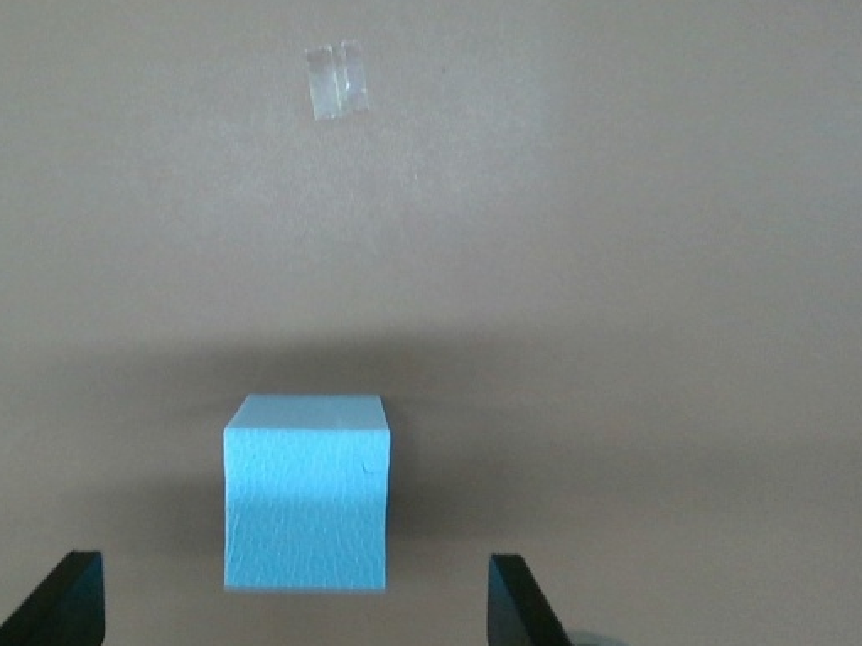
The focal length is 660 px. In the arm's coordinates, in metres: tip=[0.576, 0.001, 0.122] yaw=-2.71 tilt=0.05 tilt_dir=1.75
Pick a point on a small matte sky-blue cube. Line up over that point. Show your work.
Small matte sky-blue cube: at (306, 456)
Going straight down, the gripper lands at: (307, 504)
Offset right in the picture ≈ 0.000 m
Offset up in the picture ≈ 0.015 m
Picture right, in the arm's axes = (cos(yaw), sin(yaw)) = (cos(-2.71), sin(-2.71)) = (-0.908, -0.418)
Picture up, in the arm's axes = (-sin(yaw), cos(yaw)) = (0.418, -0.908)
Move = offset right × picture right + offset up × picture up = 0.000 × (-0.908, -0.418) + 0.015 × (0.418, -0.908) = (0.006, -0.014) m
Target = tip + move = (0.576, 0.001) + (0.006, -0.014) = (0.582, -0.013) m
Length of the move = √(0.006² + (-0.014)²) = 0.015 m
Lined up before the move (within 0.02 m)? 0.015 < 0.02, so yes
